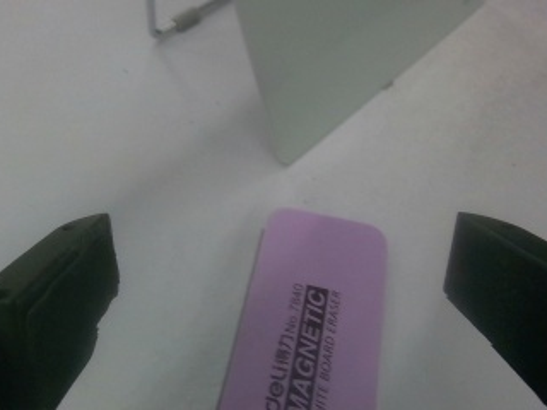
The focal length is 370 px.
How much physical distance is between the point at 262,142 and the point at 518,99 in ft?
0.524

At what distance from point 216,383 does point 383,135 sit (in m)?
0.158

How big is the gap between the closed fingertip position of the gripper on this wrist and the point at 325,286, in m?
0.043

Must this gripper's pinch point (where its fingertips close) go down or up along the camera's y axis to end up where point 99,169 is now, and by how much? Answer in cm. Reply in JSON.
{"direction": "up", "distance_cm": 2.7}

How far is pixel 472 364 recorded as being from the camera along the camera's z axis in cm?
16.0

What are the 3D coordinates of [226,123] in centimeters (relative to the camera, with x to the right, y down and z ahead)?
(-2.8, -4.8, 21.9)

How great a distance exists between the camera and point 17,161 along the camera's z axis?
0.201 m

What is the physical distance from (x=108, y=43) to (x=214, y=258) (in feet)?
0.598

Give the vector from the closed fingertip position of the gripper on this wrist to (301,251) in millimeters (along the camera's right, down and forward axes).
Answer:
(10, 11, 37)

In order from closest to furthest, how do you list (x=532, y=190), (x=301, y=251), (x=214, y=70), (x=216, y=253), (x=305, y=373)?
(x=305, y=373) < (x=301, y=251) < (x=216, y=253) < (x=532, y=190) < (x=214, y=70)

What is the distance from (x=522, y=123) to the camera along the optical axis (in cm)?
22.7

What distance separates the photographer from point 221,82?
0.776ft

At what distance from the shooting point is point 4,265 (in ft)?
0.557

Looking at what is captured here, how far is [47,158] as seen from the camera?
7.97 inches

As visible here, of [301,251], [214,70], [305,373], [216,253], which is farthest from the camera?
[214,70]

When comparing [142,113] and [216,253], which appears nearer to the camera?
[216,253]

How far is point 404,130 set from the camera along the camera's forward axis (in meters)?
0.221

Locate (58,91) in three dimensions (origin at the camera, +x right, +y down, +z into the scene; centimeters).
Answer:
(-13.9, -7.4, 22.9)

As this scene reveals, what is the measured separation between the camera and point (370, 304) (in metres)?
0.142

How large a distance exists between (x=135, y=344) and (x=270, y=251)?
7.2 cm

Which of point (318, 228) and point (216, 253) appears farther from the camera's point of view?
point (216, 253)

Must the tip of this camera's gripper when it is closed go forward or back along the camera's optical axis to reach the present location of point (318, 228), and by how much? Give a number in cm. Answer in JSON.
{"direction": "forward", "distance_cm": 4.2}

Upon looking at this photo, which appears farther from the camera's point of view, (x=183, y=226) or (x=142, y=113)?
(x=142, y=113)

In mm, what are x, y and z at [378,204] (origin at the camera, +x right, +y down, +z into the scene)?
(54, 0, 196)

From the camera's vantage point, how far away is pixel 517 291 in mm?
76

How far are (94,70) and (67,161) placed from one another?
7.5 centimetres
